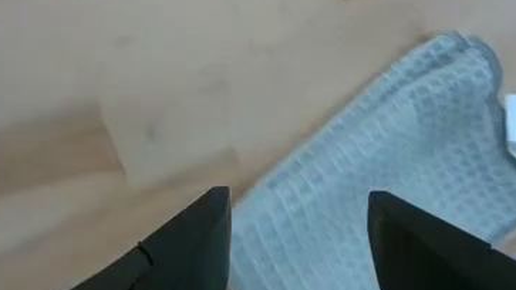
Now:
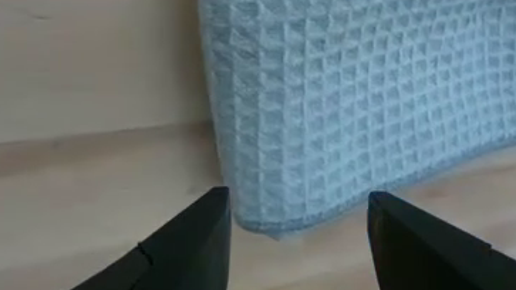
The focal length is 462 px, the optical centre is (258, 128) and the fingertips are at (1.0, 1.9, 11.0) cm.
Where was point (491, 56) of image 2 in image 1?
[443, 183]
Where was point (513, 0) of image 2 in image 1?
[437, 142]
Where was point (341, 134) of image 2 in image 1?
out of view
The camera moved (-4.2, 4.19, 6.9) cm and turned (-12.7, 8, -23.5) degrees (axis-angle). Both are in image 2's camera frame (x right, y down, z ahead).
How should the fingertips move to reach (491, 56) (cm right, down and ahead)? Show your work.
Match in image 1: (443, 183)
Lens distortion: small
With the camera's turn undone = (443, 183) rotated by (12.7, -8, 23.5) degrees = (356, 135)
Shift in x = 356 - 491 = -135 px
Pixels from centre = 356 - 258 = 98 px
Depth = (focal length × move right - pixels from centre × move ahead) / shift = (462 × (-4.2) - 98 × 6.9) / (-135) = (-1940.4 - 676.2) / (-135) = -2616.6 / (-135) = 19.4 cm
Right of the camera = (x - centre x) × depth / focal length = (491 - 258) × 19.4 / 462 = 9.8 cm
Down from the camera = (y - centre y) × depth / focal length = (56 - 128) × 19.4 / 462 = -3.0 cm
From the fingertips = (right, down, depth) - fingertips = (9.8, -3.0, 19.4) - (1.0, 1.9, 11.0) = (8.8, -4.9, 8.4) cm
If I closed now, would that point be between the fingertips? no
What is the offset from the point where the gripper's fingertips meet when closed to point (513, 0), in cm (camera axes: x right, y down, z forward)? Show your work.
Match in image 1: (437, 142)
Lens distortion: small
With the camera's turn undone = (437, 142) rotated by (12.7, -8, 23.5) degrees = (369, 98)
Shift in x = 369 - 513 = -144 px
Pixels from centre = 369 - 258 = 111 px
Depth = (focal length × move right - pixels from centre × move ahead) / shift = (462 × (-4.2) - 111 × 6.9) / (-144) = (-1940.4 - 765.9) / (-144) = -2706.3 / (-144) = 18.8 cm
Right of the camera = (x - centre x) × depth / focal length = (513 - 258) × 18.8 / 462 = 10.4 cm
Down from the camera = (y - centre y) × depth / focal length = (0 - 128) × 18.8 / 462 = -5.2 cm
From the fingertips = (right, down, depth) - fingertips = (10.4, -5.2, 18.8) - (1.0, 1.9, 11.0) = (9.4, -7.1, 7.8) cm
If I closed now, would that point be between the fingertips? no
